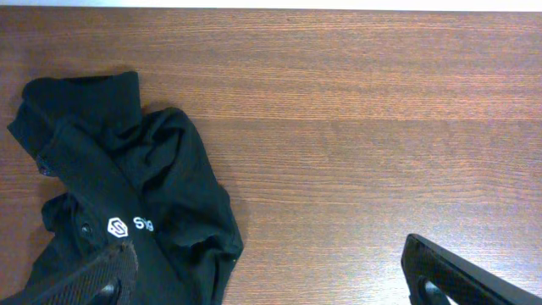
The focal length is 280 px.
whats the distance to the cloth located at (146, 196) from the gripper fingers
[meters]
=> about 0.238 meters
